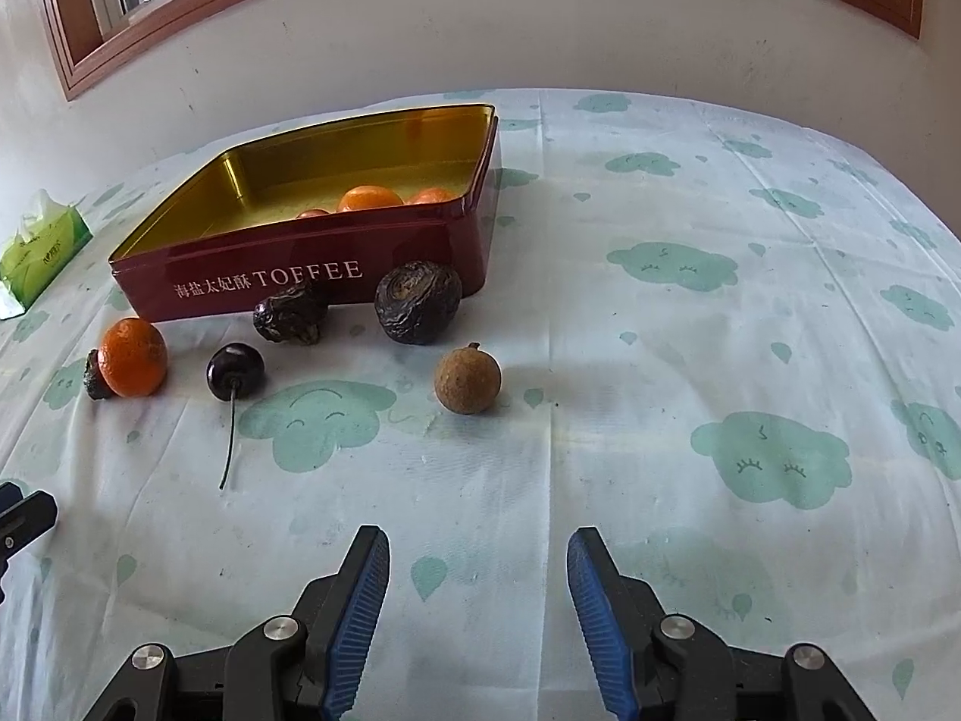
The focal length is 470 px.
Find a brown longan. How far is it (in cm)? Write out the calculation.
Pixel: (467, 380)
Edge pixels: (439, 401), (496, 362)
Span in pixels = √((496 - 439)² + (401 - 362)²) = 69 px
Real span ≈ 2.4 cm
Depth = focal length × real span / span in pixels = 470 × 2.4 / 69 = 16.3 cm
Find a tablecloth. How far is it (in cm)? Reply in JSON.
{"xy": [746, 224], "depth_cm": 25.1}
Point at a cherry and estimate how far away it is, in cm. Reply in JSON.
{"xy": [236, 371], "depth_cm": 18.2}
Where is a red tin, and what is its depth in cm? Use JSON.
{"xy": [417, 238], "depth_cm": 19.4}
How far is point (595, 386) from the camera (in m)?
0.18
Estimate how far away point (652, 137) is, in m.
0.35
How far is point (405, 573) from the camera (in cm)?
14.1
